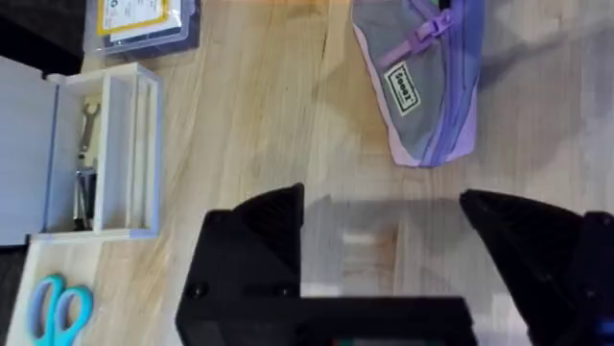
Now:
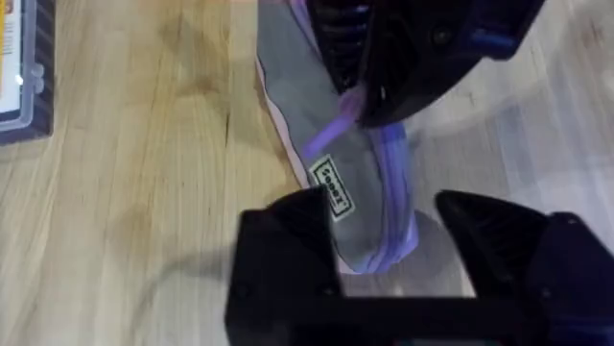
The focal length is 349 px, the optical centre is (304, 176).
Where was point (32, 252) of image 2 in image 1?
[185, 129]
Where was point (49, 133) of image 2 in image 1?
[197, 45]
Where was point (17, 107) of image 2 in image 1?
[179, 25]
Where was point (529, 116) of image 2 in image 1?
out of view
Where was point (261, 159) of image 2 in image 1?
[348, 71]
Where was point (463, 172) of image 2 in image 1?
[534, 91]
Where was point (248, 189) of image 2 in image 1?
[336, 95]
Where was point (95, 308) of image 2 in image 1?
[223, 170]
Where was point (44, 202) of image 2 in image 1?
[193, 96]
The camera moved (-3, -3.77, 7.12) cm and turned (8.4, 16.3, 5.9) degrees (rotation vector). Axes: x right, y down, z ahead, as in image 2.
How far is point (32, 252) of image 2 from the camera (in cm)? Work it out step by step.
Match in image 1: (185, 129)
Lens distortion: small
Without the rotation = (185, 129) rotated by (-8.4, -16.3, -5.9) degrees = (58, 197)
Parallax in y = 197 - 252 = -55 px
Pixels from centre = 197 - 176 = 21 px
Depth = (focal length × move down - pixels from centre × move ahead) / parallax = (349 × (-3.77) - 21 × 7.12) / (-55) = (-1315.73 - 149.52) / (-55) = -1465.25 / (-55) = 26.6 cm
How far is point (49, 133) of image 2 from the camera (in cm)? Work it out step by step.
Match in image 1: (197, 45)
Lens distortion: small
Without the rotation = (197, 45) rotated by (-8.4, -16.3, -5.9) degrees = (70, 105)
Parallax in y = 105 - 133 = -28 px
Pixels from centre = 105 - 176 = -71 px
Depth = (focal length × move down - pixels from centre × move ahead) / parallax = (349 × (-3.77) - (-71) × 7.12) / (-28) = (-1315.73 - (-505.52)) / (-28) = -810.21 / (-28) = 28.9 cm
